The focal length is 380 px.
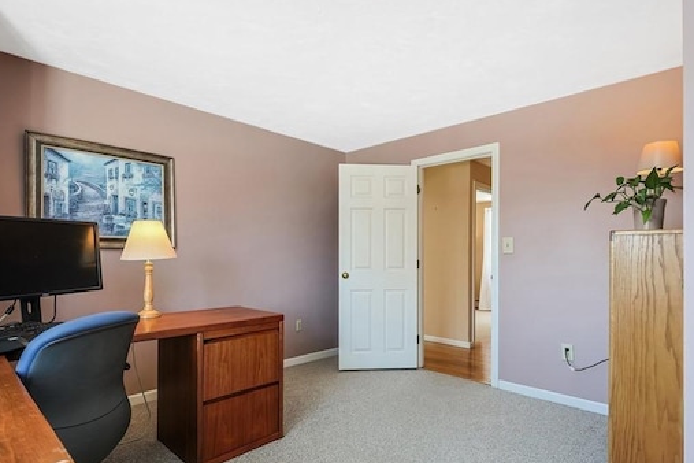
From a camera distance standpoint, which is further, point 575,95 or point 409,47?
point 575,95

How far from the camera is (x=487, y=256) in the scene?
25.0 feet

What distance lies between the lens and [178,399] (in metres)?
2.04

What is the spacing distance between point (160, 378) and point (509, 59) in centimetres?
279

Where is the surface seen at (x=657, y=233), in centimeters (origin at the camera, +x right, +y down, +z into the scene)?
(126, 1, 145)

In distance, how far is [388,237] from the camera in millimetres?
3645

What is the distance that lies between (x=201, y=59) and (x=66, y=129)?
3.33 ft

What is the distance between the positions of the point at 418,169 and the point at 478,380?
2.03 m

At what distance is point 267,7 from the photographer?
192 cm

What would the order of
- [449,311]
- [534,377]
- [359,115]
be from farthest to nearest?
[449,311], [359,115], [534,377]

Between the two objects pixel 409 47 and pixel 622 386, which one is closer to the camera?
pixel 622 386

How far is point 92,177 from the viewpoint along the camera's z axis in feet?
8.79

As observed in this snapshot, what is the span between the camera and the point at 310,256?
3944mm

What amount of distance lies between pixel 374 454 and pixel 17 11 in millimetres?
2900

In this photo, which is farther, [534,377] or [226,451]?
[534,377]

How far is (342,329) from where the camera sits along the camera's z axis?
3.59m

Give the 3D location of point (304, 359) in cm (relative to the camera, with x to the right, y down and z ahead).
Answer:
(-42, 130, 378)

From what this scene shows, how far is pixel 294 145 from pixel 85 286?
236 centimetres

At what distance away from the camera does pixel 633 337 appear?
1.47 m

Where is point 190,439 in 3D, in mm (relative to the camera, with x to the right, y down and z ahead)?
(-790, 1063, 1929)

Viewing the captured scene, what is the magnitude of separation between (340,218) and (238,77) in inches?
59.9

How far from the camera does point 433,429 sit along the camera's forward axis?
2270mm

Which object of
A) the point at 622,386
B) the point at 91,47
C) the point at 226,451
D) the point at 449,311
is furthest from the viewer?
the point at 449,311
